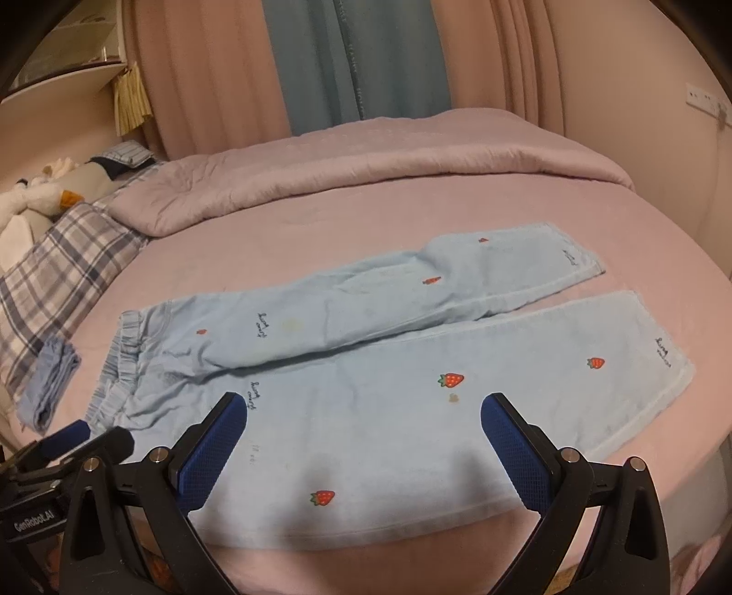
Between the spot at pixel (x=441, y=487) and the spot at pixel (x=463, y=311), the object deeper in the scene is the spot at pixel (x=463, y=311).
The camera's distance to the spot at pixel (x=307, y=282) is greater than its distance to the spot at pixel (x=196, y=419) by 9.0 cm.
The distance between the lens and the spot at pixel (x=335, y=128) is 108.6 cm.
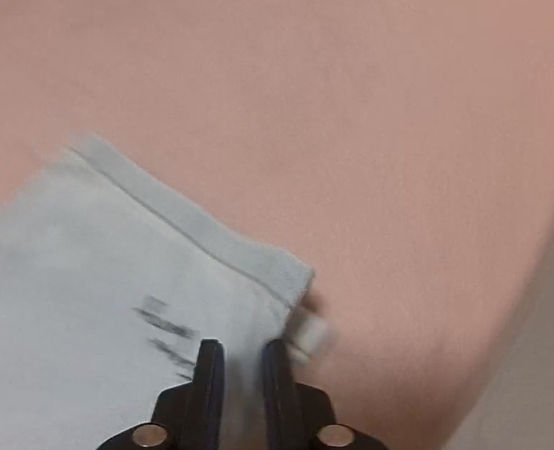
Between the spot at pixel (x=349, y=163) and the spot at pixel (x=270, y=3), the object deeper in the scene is the spot at pixel (x=270, y=3).
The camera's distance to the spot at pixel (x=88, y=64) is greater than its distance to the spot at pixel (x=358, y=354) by 14.0 cm.
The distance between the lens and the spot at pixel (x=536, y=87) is 21.1 cm.
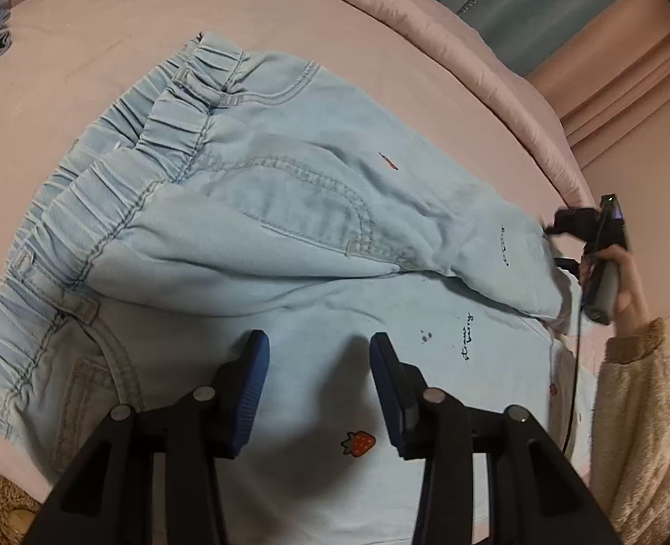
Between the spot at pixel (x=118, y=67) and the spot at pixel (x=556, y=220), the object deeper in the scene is the spot at pixel (x=556, y=220).
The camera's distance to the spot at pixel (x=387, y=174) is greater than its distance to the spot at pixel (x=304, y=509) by 7.2 cm.
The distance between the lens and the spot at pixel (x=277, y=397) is 11.1 cm.
